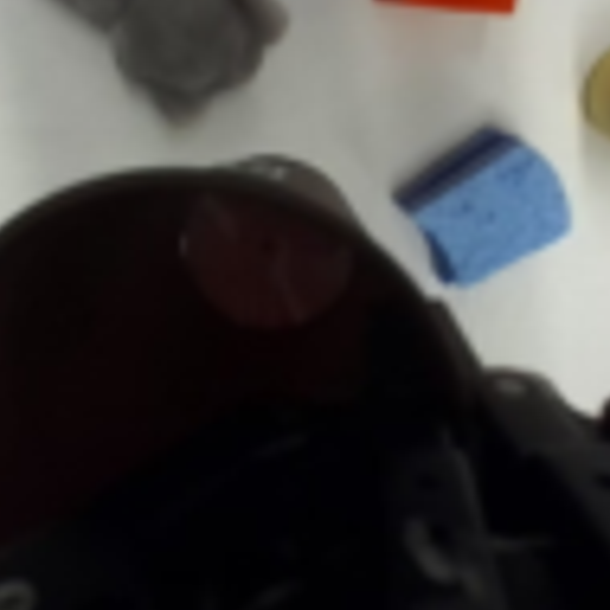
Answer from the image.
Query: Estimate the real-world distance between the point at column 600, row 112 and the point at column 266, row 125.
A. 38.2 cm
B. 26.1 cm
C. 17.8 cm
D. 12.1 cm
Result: C.
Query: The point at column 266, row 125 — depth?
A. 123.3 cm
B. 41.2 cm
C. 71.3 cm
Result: B.
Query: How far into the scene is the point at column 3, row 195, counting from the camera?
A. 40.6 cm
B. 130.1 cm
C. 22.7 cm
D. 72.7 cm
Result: A.
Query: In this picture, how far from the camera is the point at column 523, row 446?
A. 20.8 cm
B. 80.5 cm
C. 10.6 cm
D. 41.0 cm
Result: C.
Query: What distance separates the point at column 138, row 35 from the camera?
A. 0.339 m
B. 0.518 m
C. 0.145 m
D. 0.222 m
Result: A.
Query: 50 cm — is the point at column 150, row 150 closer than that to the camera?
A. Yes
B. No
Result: A.
